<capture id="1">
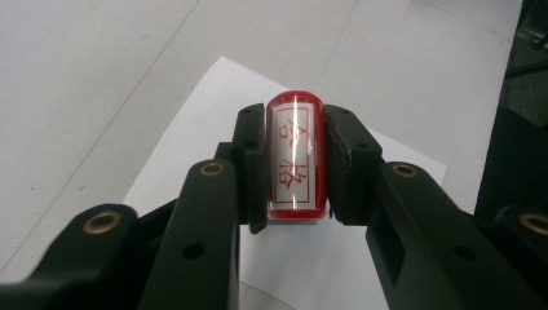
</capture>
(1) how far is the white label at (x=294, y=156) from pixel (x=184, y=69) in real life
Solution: 4.0 inches.
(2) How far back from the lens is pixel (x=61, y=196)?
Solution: 5.4 inches.
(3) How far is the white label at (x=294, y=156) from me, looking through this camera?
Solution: 4.0 inches.
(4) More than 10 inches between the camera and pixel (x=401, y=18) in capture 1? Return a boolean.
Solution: False
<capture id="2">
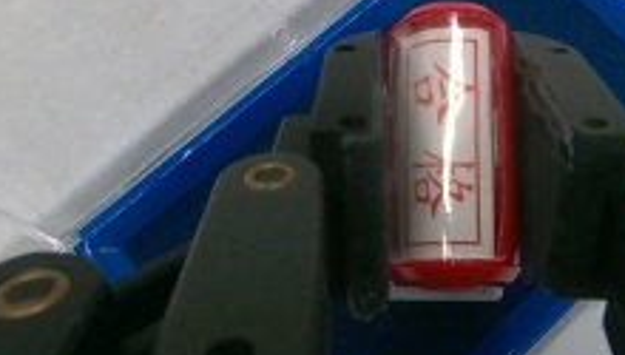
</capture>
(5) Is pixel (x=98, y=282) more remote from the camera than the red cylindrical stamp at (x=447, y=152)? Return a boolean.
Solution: False
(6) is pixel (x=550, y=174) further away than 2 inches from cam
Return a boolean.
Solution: True
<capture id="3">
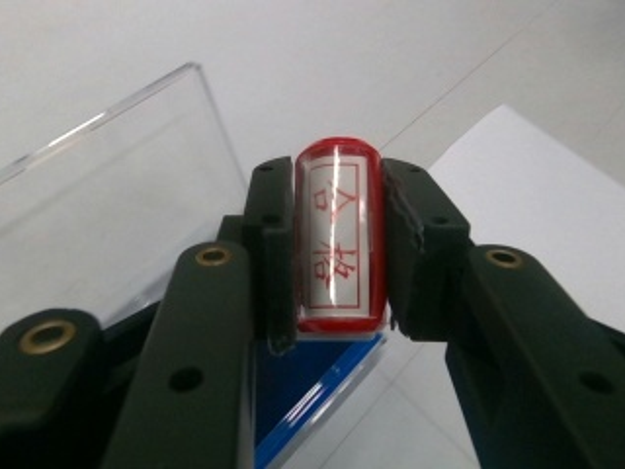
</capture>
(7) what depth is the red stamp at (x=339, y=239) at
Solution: 4.0 inches.
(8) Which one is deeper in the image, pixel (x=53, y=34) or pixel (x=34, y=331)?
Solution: Pixel (x=53, y=34).
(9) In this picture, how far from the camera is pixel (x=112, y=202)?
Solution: 9.0 inches.
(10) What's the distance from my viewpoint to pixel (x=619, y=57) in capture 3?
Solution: 12.8 inches.
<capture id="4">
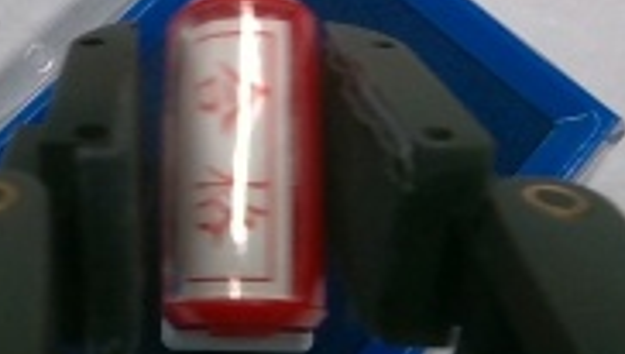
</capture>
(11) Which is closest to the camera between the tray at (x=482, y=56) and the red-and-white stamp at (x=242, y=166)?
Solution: The red-and-white stamp.
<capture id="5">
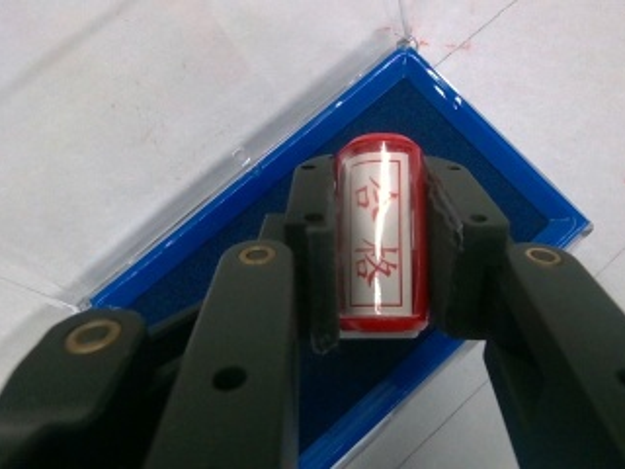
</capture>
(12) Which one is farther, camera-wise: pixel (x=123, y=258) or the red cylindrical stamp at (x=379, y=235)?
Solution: Pixel (x=123, y=258).
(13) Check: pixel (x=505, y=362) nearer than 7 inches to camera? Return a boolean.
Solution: True
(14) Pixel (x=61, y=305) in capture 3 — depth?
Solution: 7.9 inches.
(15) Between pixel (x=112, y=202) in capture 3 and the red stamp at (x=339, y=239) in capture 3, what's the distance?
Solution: 6.9 inches.
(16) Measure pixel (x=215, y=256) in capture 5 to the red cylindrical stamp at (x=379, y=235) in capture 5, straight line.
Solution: 2.3 inches.
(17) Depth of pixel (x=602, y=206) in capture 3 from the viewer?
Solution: 10.1 inches.
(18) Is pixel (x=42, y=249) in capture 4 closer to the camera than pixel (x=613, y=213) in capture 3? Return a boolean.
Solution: True
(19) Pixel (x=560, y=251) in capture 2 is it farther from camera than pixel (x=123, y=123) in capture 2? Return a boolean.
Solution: False
